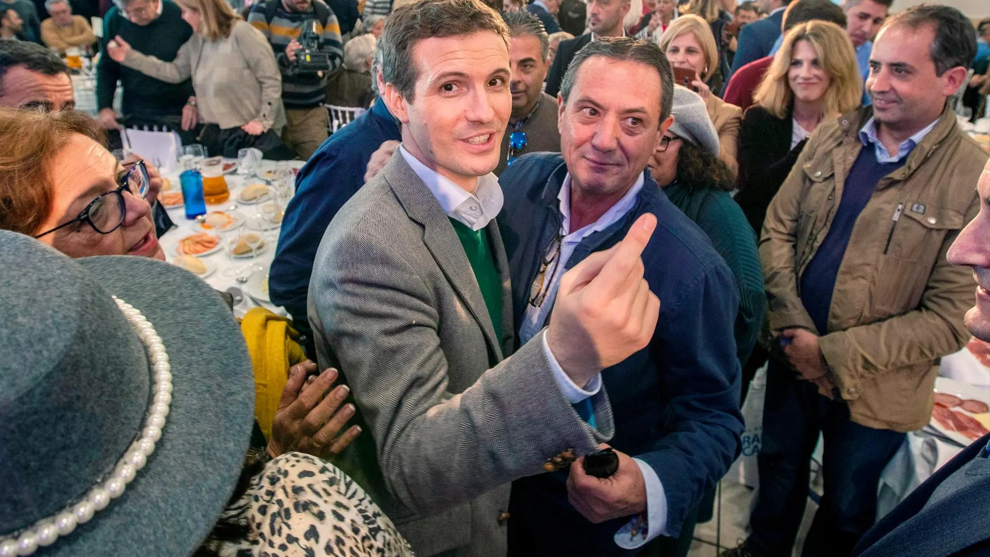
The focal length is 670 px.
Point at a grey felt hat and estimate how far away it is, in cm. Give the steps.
Position in the image: (693, 121)
Edge pixels: (674, 85), (714, 155)
Span in pixels = sqrt((714 - 674)^2 + (155 - 85)^2) = 81 px
Actual span: about 17.7 cm
Distance from the camera = focal length * actual span / span in pixels = 670 * 17.7 / 81 = 146.4 cm
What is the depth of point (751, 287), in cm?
134.9
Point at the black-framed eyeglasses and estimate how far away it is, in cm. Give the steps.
Position in the image: (112, 202)
Edge pixels: (36, 237), (147, 174)
Span in pixels = sqrt((147 - 36)^2 + (237 - 174)^2) = 128 px
Actual span: about 17.6 cm
Distance from the camera = focal length * actual span / span in pixels = 670 * 17.6 / 128 = 92.1 cm
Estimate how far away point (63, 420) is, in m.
0.53
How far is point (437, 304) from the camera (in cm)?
91.7
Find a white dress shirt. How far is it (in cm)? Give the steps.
Position in the image: (540, 320)
Edge pixels: (564, 180), (641, 545)
Span in pixels = sqrt((641 - 564)^2 + (545 - 180)^2) = 373 px
Actual span: about 65.6 cm
Distance from the camera = focal length * actual span / span in pixels = 670 * 65.6 / 373 = 117.8 cm
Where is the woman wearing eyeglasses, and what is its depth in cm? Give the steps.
Position in the image: (711, 205)
Edge pixels: (675, 90), (754, 343)
Span in pixels = sqrt((754 - 675)^2 + (343 - 90)^2) = 265 px
Actual span: about 57.3 cm
Distance from the camera = focal length * actual span / span in pixels = 670 * 57.3 / 265 = 144.9 cm
